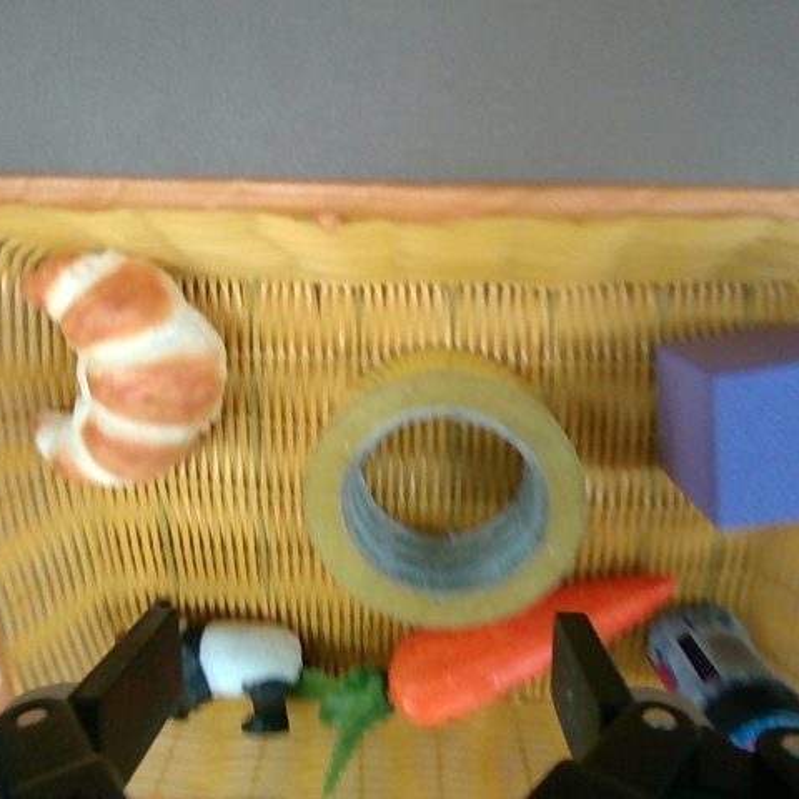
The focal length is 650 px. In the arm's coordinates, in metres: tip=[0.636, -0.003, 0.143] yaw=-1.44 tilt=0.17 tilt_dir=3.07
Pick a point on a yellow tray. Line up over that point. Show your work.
Yellow tray: pixel (370, 203)
Where the gripper would land: (394, 461)
Error right in the image ≈ -0.002 m
Error up in the image ≈ 0.113 m
Image right, in the arm's axes = (cos(yaw), sin(yaw)) = (cos(-1.44), sin(-1.44)) = (0.130, -0.991)
Image up, in the arm's axes = (-sin(yaw), cos(yaw)) = (0.991, 0.130)
Move = error right * image right + error up * image up = -0.002 * (0.130, -0.991) + 0.113 * (0.991, 0.130) = (0.112, 0.017) m
Target = tip + move = (0.636, -0.003) + (0.112, 0.017) = (0.748, 0.014) m
Distance to move = sqrt(0.112^2 + 0.017^2) = 0.113 m
Lined up to begin with (within 0.02 m)? 0.113 >= 0.02, so no
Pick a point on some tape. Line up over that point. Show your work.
Tape: pixel (446, 493)
Where the gripper would land: (394, 461)
Error right in the image ≈ 0.024 m
Error up in the image ≈ -0.016 m
Image right, in the arm's axes = (cos(yaw), sin(yaw)) = (cos(-1.44), sin(-1.44)) = (0.130, -0.991)
Image up, in the arm's axes = (-sin(yaw), cos(yaw)) = (0.991, 0.130)
Move = error right * image right + error up * image up = 0.024 * (0.130, -0.991) + (-0.016) * (0.991, 0.130) = (-0.013, -0.026) m
Target = tip + move = (0.636, -0.003) + (-0.013, -0.026) = (0.623, -0.029) m
Distance to move = sqrt((-0.013)^2 + (-0.026)^2) = 0.029 m
Lined up to begin with (within 0.02 m)? 0.029 >= 0.02, so no
